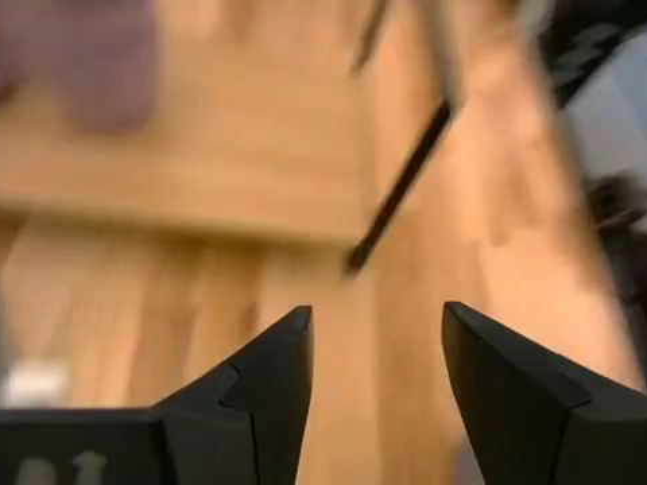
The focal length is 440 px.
Am I right that pixel (216, 458) is closer to the camera than pixel (115, 166), or not?

yes

I'm wondering how far pixel (216, 458) is from pixel (115, 166).

305 millimeters

From this vantage point, how far off is pixel (181, 37)?

395 millimeters

Next, the distance between pixel (193, 297) and pixel (174, 214).

61 millimeters

